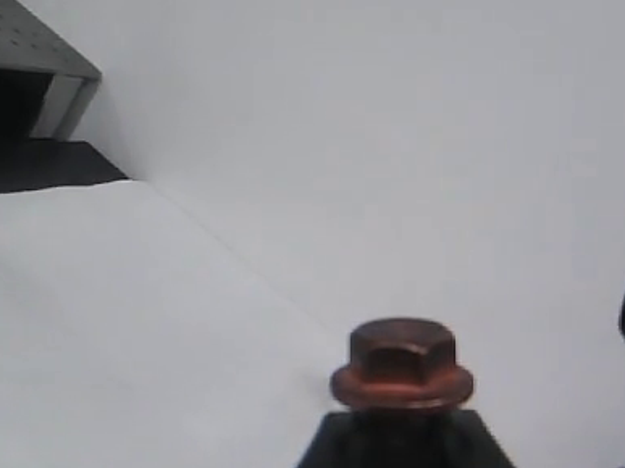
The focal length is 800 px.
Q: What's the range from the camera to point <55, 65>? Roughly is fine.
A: 70 cm
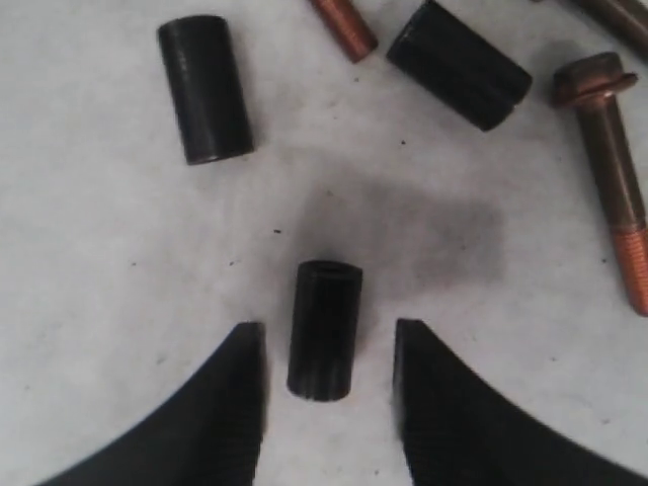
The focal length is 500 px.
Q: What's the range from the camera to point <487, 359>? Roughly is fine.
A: 17 cm
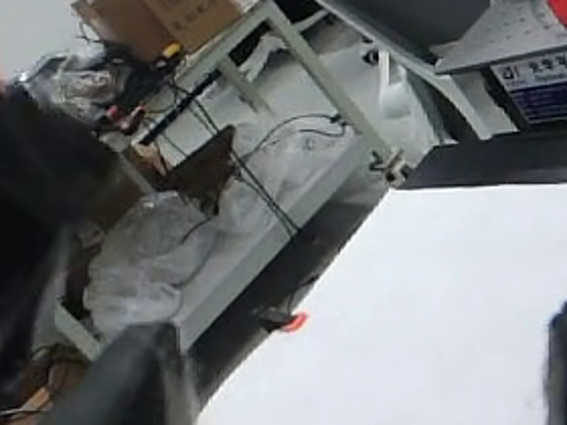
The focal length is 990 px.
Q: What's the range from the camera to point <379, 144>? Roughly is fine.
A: 270 cm
